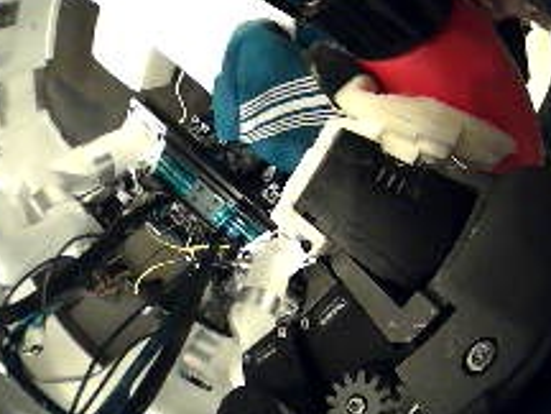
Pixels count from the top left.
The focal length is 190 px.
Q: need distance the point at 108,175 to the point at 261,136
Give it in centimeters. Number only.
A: 32.7
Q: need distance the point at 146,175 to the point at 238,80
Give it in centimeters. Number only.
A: 39.9
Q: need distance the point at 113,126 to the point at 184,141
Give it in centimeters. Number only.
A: 177.3
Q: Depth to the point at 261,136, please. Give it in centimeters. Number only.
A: 30.1
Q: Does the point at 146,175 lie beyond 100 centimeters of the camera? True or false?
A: False.
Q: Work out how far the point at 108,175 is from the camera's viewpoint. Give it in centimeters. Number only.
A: 30.4
